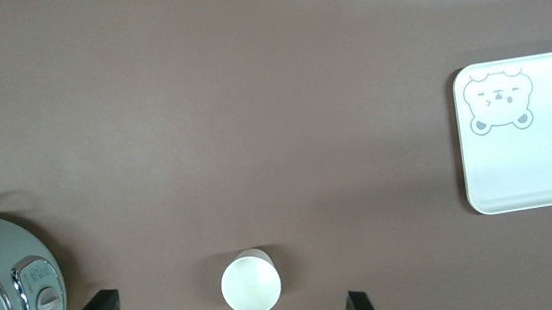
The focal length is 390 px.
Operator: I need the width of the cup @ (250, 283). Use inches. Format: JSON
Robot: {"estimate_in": 3.2}
